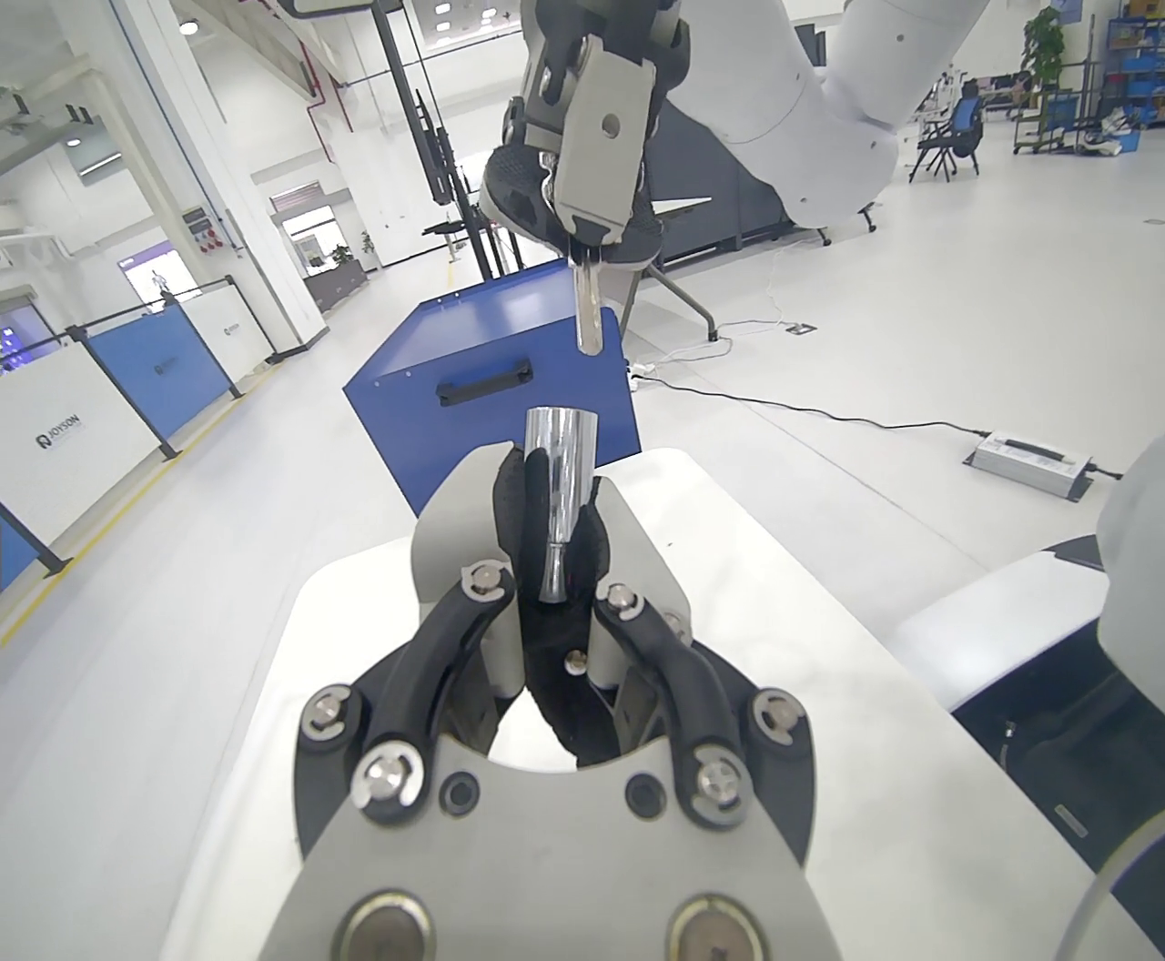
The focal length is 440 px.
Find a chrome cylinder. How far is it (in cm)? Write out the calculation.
Location: (564, 435)
Opposite edges: (550, 602), (563, 407)
Size in pixels = √((563 − 550)² + (602 − 407)²) = 195 px
Real size ≈ 5.1 cm
Distance from the camera = focal length × real size ÷ size in pixels = 440 × 5.1 ÷ 195 = 11.5 cm
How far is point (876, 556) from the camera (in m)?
1.119
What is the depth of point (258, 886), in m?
0.286
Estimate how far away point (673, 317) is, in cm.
300.2
